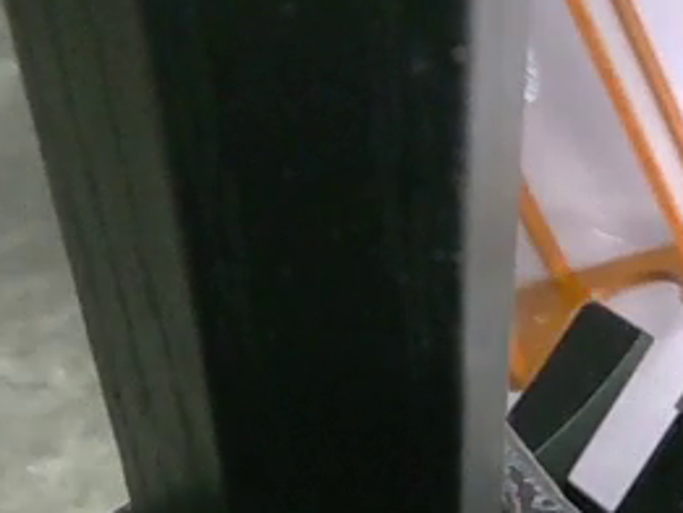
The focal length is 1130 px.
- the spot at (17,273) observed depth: 67.2 cm
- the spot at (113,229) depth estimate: 6.3 cm
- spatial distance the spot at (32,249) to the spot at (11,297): 3.7 cm
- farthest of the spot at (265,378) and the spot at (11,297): The spot at (11,297)
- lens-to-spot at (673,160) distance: 82.9 cm
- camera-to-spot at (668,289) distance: 82.9 cm
